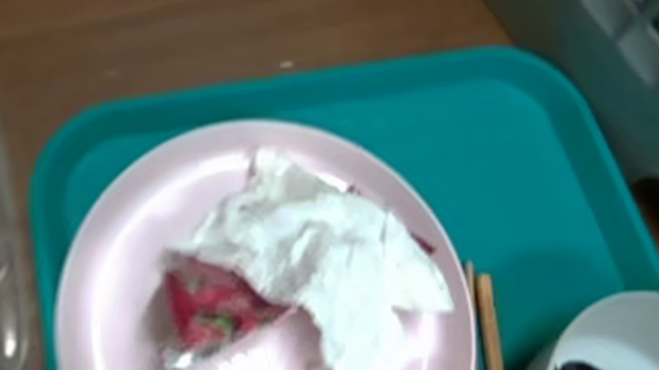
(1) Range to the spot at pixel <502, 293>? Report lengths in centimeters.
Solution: 35.1 cm.
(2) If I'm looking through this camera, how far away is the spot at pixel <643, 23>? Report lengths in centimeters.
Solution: 34.9 cm.
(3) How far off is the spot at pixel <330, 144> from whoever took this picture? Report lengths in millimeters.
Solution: 332 mm.
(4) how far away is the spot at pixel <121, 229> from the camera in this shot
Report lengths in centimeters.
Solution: 29.8 cm.
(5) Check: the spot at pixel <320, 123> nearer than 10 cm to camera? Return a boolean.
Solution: False
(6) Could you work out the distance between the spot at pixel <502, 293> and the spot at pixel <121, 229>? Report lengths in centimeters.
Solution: 19.1 cm.
